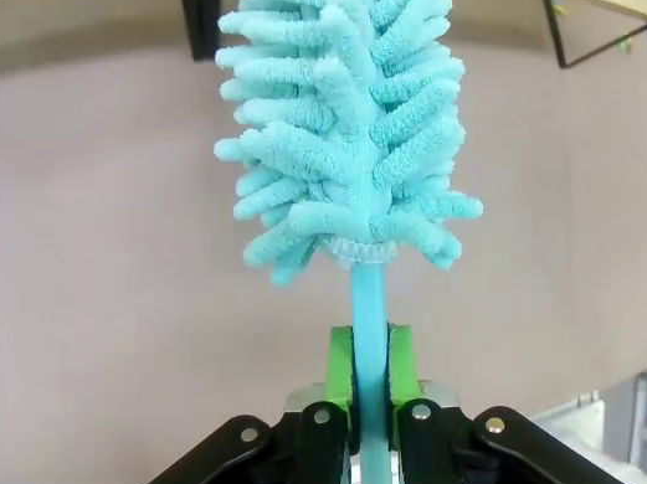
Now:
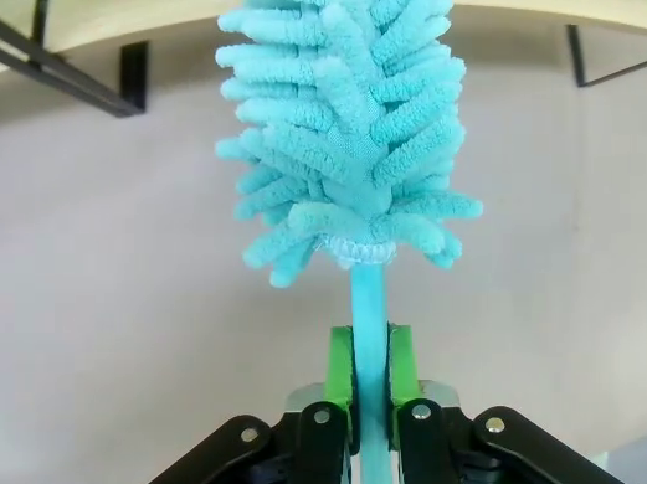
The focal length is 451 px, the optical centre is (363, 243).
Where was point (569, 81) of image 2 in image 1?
[551, 61]
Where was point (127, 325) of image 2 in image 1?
[193, 244]
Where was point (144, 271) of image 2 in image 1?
[216, 191]
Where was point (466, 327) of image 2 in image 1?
[491, 250]
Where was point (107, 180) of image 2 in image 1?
[186, 108]
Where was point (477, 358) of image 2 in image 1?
[501, 279]
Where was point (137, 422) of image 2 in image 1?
[192, 349]
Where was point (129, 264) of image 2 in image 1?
[202, 185]
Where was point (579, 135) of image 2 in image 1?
[564, 101]
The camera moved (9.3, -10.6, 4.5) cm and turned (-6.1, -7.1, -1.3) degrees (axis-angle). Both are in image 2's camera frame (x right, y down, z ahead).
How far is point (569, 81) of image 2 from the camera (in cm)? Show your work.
Match in image 1: (551, 61)
Lens distortion: too large to triangulate
Depth by eye ≈ 35.8 cm
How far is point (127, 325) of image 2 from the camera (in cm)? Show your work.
Match in image 1: (193, 244)
Lens distortion: too large to triangulate
Depth by eye ≈ 32.2 cm
